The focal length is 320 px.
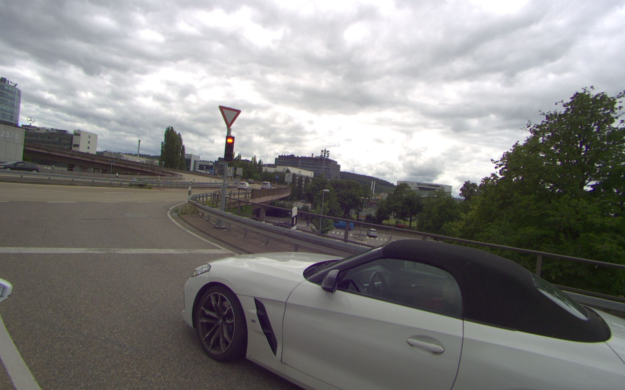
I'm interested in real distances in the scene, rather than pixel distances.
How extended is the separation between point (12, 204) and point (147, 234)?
22.1ft

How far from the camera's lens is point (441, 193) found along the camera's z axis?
60.2m

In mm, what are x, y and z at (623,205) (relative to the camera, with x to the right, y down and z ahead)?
(14207, 87, 14736)

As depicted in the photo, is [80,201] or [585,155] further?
[80,201]

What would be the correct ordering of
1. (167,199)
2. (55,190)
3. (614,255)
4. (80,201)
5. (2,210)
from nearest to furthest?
(2,210) → (614,255) → (80,201) → (55,190) → (167,199)

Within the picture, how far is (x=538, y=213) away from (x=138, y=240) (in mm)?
14690

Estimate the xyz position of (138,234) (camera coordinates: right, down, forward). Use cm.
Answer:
(-487, 81, 891)

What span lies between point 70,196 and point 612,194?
26772 mm

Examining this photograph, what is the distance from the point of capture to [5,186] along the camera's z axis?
62.6 ft

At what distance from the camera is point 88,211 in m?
12.4

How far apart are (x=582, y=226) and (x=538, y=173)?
266cm

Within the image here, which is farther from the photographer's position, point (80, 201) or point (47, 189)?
point (47, 189)

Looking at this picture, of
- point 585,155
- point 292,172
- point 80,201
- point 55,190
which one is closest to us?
point 585,155

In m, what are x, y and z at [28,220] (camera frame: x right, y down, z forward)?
(-7.71, 0.44, 8.67)

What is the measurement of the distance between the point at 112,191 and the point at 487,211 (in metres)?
28.9

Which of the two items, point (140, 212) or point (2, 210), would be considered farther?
point (140, 212)

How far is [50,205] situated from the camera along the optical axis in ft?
41.7

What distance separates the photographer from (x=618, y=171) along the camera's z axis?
12.4 meters

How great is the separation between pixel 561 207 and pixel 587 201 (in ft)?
9.11

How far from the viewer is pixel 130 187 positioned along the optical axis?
32.1 metres

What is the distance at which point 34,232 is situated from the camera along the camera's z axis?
737cm

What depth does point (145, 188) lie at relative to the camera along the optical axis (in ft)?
114

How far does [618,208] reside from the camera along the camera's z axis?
1279cm
